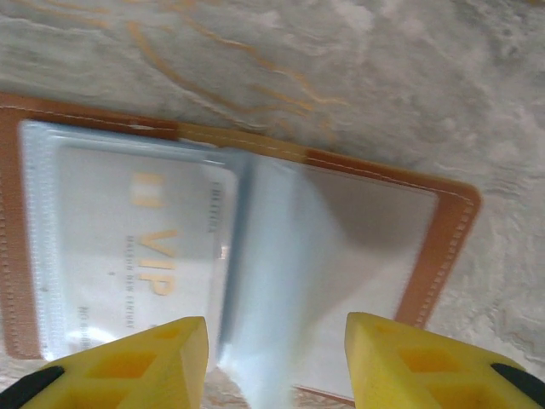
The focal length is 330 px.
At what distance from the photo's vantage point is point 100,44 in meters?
0.098

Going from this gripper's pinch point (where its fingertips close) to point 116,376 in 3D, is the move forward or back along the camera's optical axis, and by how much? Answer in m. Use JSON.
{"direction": "back", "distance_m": 0.022}

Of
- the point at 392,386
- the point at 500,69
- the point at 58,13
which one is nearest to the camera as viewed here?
the point at 392,386

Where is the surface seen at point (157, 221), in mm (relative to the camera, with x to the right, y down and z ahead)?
(-38, 5, 108)

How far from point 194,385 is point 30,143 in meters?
0.082

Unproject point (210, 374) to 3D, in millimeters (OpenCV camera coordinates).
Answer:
(-29, 79, 154)

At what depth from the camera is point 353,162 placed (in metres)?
0.120

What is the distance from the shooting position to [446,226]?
0.449 ft

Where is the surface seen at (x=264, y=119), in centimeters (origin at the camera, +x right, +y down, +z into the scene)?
(-0.3, -2.9, 11.3)

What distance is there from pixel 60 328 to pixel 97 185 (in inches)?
2.32

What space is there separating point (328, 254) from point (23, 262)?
0.110 m

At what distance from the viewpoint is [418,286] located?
147mm

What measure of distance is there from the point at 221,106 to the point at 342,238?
6.4 cm

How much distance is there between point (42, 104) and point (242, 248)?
3.08 inches

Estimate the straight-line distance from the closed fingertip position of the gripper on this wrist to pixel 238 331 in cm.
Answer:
4.6

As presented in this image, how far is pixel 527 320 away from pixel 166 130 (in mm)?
192

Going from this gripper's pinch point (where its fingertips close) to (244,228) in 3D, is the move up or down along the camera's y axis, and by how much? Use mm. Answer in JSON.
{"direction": "up", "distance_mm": 27}

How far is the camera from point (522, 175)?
134 millimetres

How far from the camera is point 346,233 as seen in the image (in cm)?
12.5

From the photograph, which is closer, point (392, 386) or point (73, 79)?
point (392, 386)

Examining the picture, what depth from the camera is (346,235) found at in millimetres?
125

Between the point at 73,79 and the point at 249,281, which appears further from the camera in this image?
the point at 249,281

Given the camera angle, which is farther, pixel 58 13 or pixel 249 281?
pixel 249 281

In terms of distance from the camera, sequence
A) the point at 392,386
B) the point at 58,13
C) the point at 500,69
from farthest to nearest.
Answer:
1. the point at 500,69
2. the point at 58,13
3. the point at 392,386

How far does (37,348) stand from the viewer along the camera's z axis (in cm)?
13.5

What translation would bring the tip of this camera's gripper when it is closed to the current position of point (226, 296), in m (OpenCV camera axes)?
(-0.019, -0.001, 0.032)

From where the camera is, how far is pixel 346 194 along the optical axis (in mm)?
118
